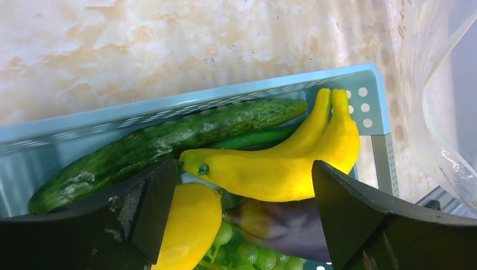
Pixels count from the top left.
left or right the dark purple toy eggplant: right
